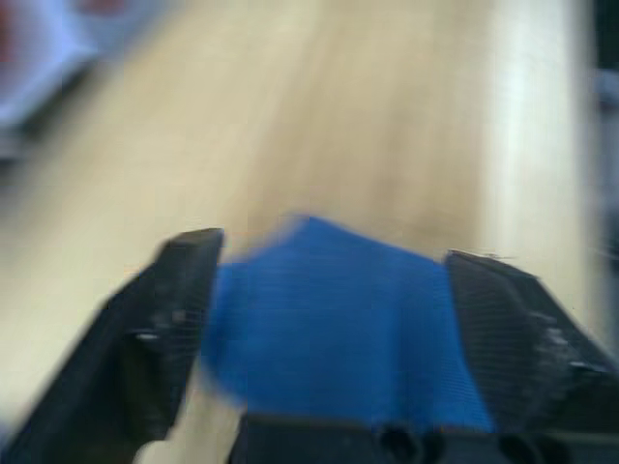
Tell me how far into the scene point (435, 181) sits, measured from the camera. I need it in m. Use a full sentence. In camera coordinates, point (435, 181) has a depth of 0.191 m.
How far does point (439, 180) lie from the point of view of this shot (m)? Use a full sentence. Relative to the camera, point (439, 180) sits at a depth of 0.192 m.
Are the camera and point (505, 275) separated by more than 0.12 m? no
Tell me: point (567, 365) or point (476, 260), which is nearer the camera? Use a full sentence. From the camera's viewpoint, the closer of point (567, 365) and point (476, 260) is point (567, 365).
